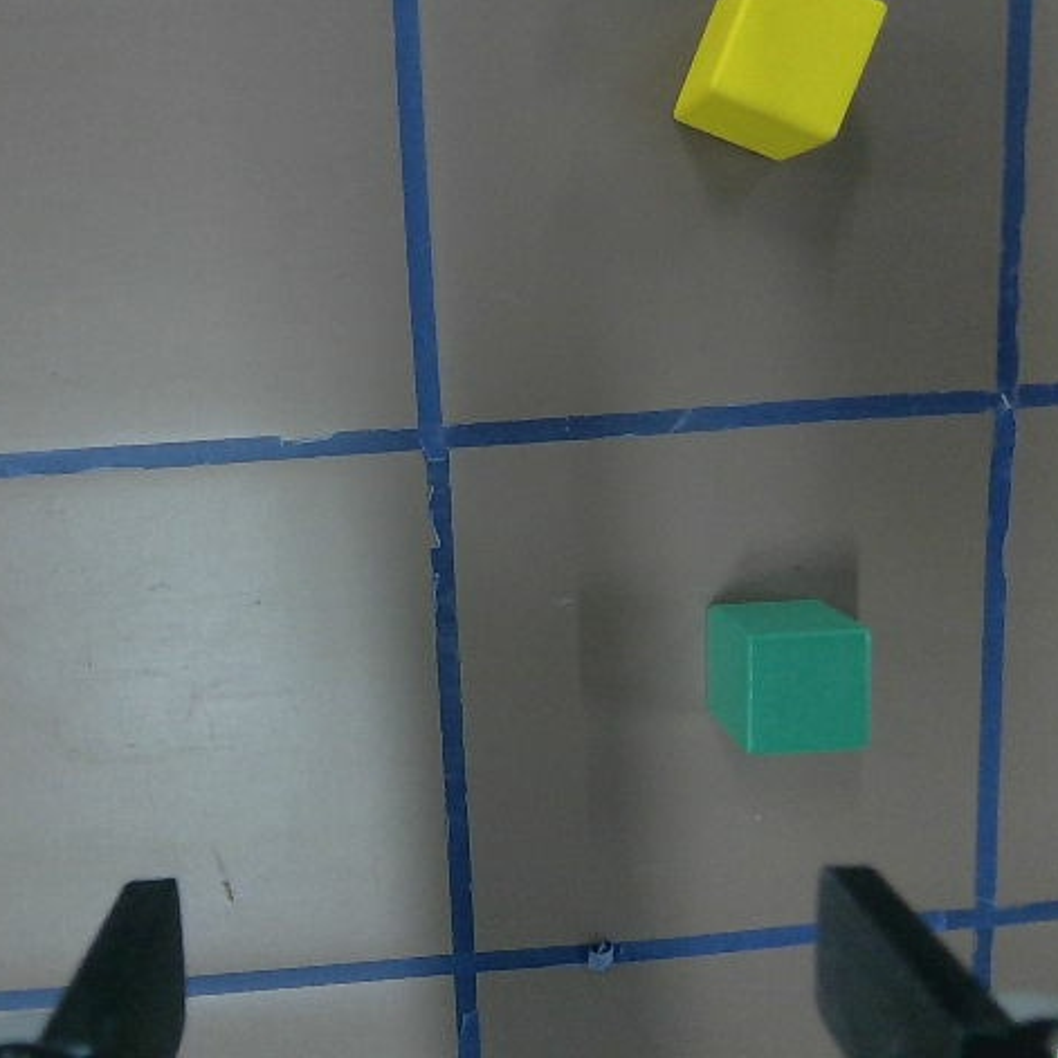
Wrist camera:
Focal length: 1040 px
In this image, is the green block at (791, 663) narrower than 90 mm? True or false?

true

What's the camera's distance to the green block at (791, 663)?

403 mm

